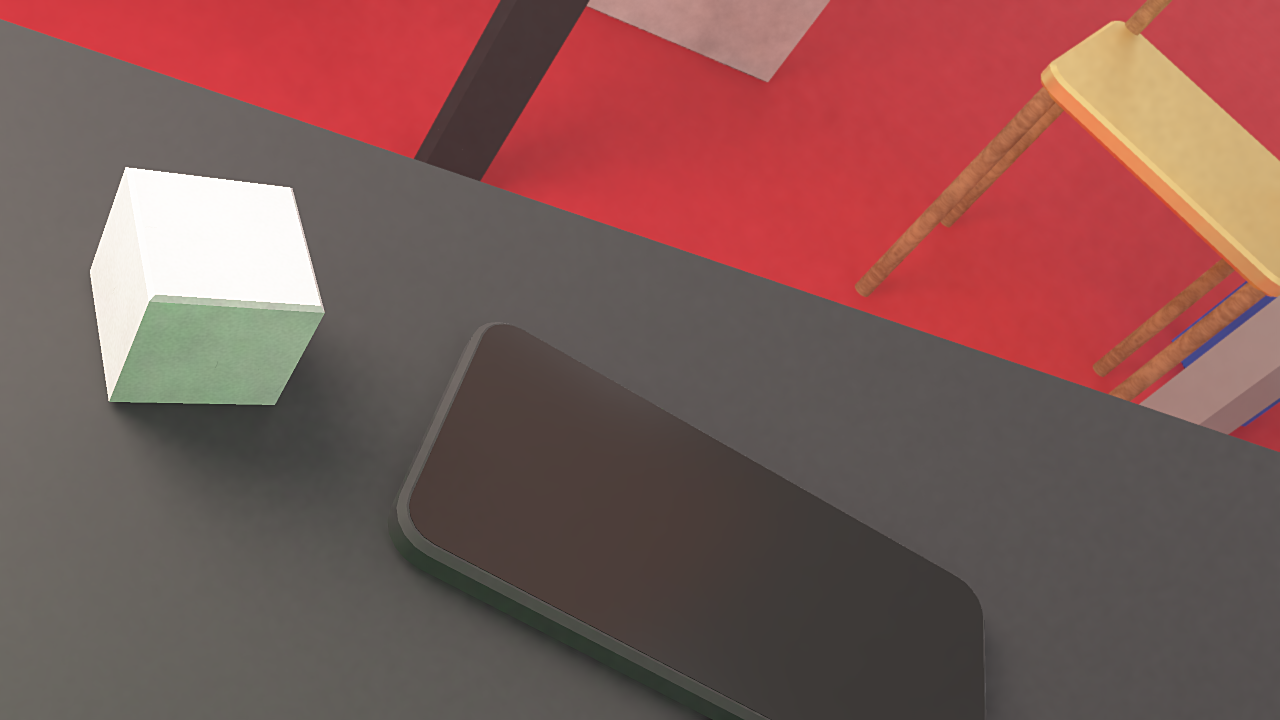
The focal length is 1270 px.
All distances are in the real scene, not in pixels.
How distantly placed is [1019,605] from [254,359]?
218 mm

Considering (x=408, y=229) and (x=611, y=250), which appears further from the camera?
(x=611, y=250)

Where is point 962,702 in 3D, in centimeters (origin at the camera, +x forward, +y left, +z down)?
(30.3, -7.7, 8.2)

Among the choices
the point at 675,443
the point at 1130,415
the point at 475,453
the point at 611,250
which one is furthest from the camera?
the point at 1130,415

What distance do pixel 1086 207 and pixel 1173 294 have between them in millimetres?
252

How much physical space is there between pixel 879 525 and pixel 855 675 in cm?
6.0

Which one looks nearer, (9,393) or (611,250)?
(9,393)

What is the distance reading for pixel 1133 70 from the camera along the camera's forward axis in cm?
189.9

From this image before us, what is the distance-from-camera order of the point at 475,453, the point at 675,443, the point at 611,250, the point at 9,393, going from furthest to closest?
the point at 611,250
the point at 675,443
the point at 475,453
the point at 9,393

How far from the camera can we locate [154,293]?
0.23 m

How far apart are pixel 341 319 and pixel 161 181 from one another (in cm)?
5.8

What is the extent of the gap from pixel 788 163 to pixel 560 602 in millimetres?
1950

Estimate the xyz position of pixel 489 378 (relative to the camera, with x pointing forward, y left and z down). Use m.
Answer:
(0.289, 0.034, 0.004)

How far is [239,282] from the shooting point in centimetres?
23.6

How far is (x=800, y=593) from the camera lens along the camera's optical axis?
0.30 metres

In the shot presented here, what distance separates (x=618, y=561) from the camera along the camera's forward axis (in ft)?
0.90

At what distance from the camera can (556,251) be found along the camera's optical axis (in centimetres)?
34.3

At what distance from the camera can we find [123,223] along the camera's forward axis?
240mm

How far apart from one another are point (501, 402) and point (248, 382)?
0.188 feet

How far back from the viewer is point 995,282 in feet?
7.44

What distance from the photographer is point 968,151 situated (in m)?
2.55

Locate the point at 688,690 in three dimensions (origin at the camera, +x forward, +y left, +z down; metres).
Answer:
(0.265, -0.010, 0.069)

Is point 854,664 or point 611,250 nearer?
point 854,664
